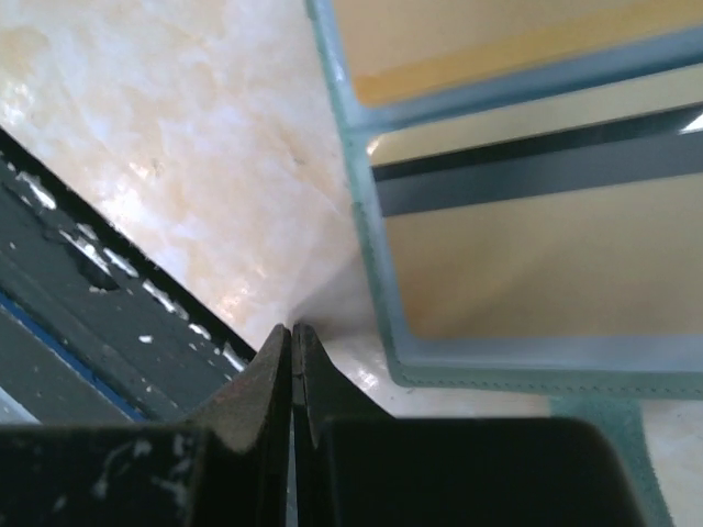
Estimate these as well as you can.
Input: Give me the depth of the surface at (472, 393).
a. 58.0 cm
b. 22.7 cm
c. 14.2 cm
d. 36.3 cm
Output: c. 14.2 cm
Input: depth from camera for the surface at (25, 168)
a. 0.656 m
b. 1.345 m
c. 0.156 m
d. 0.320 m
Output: c. 0.156 m
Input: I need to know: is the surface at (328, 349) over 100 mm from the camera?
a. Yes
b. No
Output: a. Yes
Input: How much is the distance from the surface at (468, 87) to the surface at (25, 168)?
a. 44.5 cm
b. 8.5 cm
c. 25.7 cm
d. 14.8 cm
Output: d. 14.8 cm
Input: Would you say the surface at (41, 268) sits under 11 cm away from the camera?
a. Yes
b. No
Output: b. No
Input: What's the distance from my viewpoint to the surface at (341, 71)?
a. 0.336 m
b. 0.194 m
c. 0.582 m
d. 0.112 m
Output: d. 0.112 m
